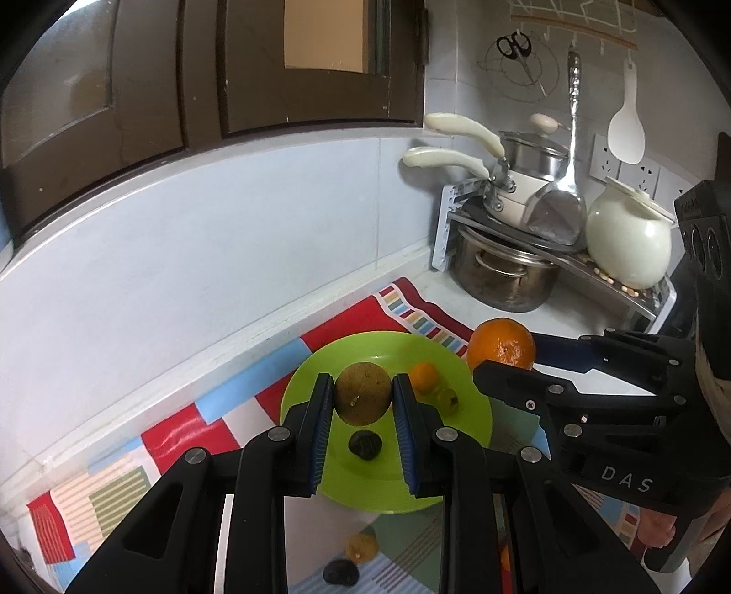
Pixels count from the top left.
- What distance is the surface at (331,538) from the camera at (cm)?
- 18.6 centimetres
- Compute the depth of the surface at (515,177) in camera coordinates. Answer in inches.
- 13.2 inches
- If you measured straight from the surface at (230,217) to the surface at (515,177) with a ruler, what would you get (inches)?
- 15.0 inches
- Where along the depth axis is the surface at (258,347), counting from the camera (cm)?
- 31.4 centimetres
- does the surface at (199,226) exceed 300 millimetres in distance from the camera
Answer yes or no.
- no
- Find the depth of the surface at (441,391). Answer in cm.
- 28.2 centimetres
